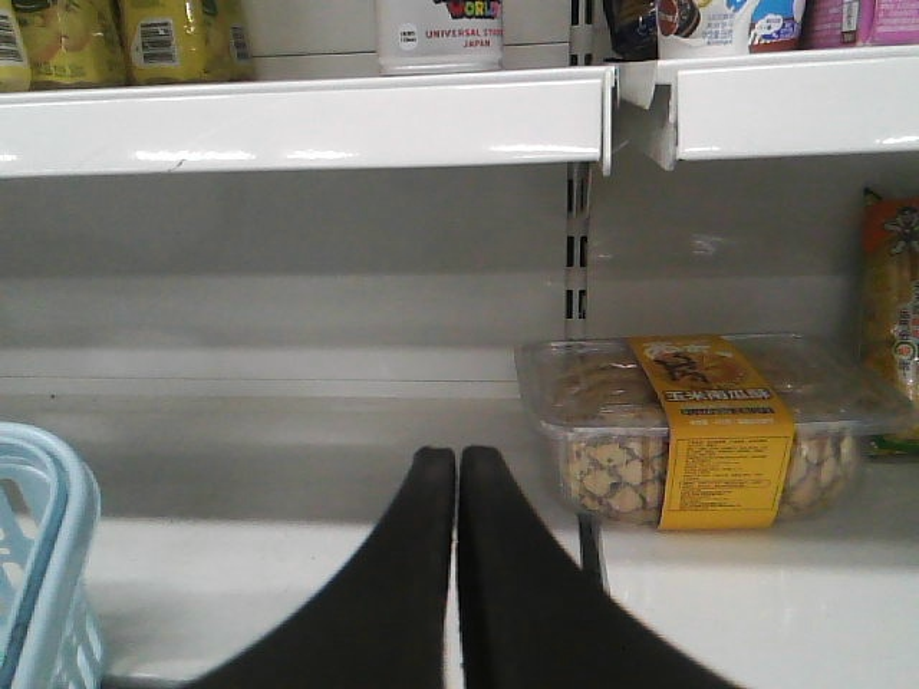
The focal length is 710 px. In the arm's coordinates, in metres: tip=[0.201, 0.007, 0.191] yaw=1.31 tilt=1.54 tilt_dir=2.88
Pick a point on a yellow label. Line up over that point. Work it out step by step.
Yellow label: at (689, 429)
Spot straight below the gripper: below the picture
Offset right in the picture ≈ 0.134 m
Offset up in the picture ≈ 0.267 m
Picture right, in the arm's axes = (cos(yaw), sin(yaw)) = (cos(1.31), sin(1.31)) = (0.258, 0.966)
Picture up, in the arm's axes = (-sin(yaw), cos(yaw)) = (-0.966, 0.258)
Move = offset right * picture right + offset up * picture up = 0.134 * (0.258, 0.966) + 0.267 * (-0.966, 0.258) = (-0.223, 0.198) m
Target = tip + move = (0.201, 0.007) + (-0.223, 0.198) = (-0.022, 0.205) m
Length of the move = sqrt((-0.223)^2 + 0.198^2) = 0.298 m
Lined up already (within 0.02 m)? 0.298 >= 0.02, so no
